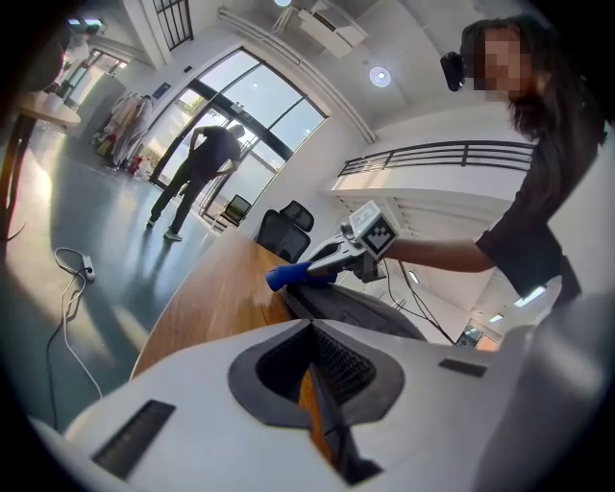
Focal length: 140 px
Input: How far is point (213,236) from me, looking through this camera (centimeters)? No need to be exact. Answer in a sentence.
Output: From where the picture was taken, point (213,236) is about 269 centimeters away.
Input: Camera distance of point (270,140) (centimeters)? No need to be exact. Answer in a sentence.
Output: The estimated depth of point (270,140) from the camera is 330 centimeters.
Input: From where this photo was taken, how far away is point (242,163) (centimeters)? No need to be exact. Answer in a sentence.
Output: In camera coordinates, point (242,163) has a depth of 327 centimeters.
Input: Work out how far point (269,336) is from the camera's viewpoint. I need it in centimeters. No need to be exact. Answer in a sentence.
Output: Point (269,336) has a depth from the camera of 8 centimeters.
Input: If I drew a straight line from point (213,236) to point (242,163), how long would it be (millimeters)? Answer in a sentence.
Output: The distance separating point (213,236) and point (242,163) is roughly 2061 millimeters.
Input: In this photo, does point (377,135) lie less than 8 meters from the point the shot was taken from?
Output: Yes
